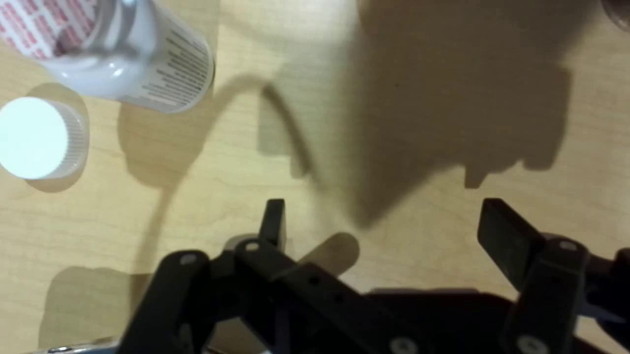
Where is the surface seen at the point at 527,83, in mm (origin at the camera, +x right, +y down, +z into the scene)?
(109, -49, 188)

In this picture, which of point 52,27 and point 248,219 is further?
point 248,219

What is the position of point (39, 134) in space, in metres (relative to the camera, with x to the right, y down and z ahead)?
(-0.148, -0.023, 0.192)

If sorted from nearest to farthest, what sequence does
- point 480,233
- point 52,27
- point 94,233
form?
point 52,27
point 480,233
point 94,233

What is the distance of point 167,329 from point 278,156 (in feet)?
0.420

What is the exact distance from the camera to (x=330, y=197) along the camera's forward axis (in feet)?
0.652

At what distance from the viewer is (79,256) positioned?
0.696 feet

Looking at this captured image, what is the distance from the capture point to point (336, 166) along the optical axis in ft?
0.649

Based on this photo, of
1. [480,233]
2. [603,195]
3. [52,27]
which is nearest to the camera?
[52,27]

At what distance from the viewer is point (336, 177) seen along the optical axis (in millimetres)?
198

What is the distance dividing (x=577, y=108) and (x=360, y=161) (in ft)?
0.376

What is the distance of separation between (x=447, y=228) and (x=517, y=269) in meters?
0.062

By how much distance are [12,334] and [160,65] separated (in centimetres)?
19.6

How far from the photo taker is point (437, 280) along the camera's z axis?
0.196 m

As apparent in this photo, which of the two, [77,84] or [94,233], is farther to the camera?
[94,233]

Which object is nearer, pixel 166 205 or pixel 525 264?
pixel 525 264

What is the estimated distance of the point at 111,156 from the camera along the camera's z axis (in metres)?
0.208

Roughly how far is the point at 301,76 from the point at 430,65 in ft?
0.226

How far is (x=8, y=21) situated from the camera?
0.116 metres

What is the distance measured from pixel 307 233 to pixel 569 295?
0.132 metres

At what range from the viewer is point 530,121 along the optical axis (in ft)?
0.619

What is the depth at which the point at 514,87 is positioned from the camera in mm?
189

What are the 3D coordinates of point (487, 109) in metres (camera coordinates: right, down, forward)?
(0.089, -0.036, 0.190)
